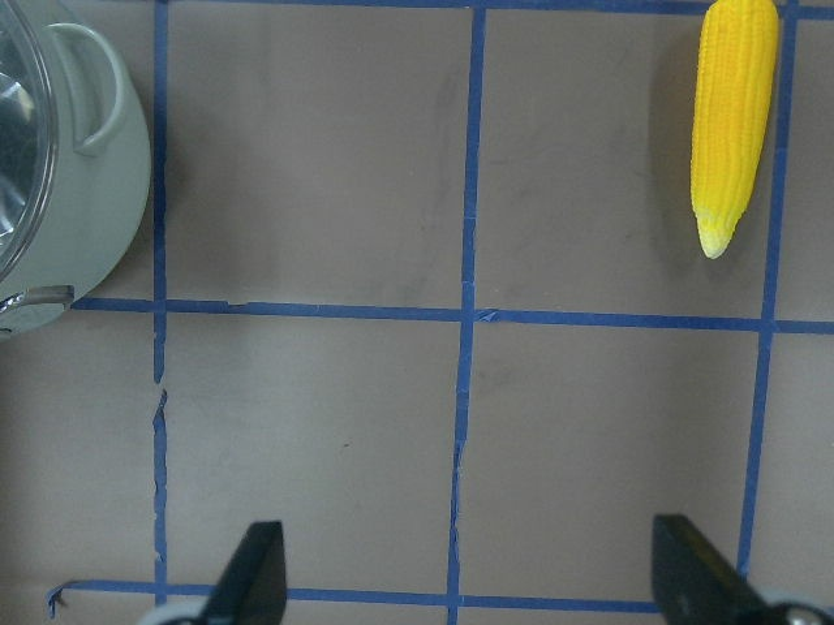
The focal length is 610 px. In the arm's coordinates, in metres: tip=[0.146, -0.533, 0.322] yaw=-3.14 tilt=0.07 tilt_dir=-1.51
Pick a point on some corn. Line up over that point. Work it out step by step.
Corn: pixel (739, 31)
Spot straight below the gripper: (440, 371)
Gap right in the image ≈ 0.210 m
Gap up in the image ≈ 0.239 m
Image right, in the arm's axes = (cos(yaw), sin(yaw)) = (cos(-3.14), sin(-3.14)) = (-1.000, -0.002)
Image up, in the arm's axes = (-sin(yaw), cos(yaw)) = (0.002, -1.000)
Move = gap right × image right + gap up × image up = 0.210 × (-1.000, -0.002) + 0.239 × (0.002, -1.000) = (-0.210, -0.239) m
Goal = tip + move = (0.146, -0.533) + (-0.210, -0.239) = (-0.064, -0.772) m
Length of the move = √((-0.210)² + (-0.239)²) = 0.318 m
Lined up already (within 0.02 m)? 0.318 ≥ 0.02, so no
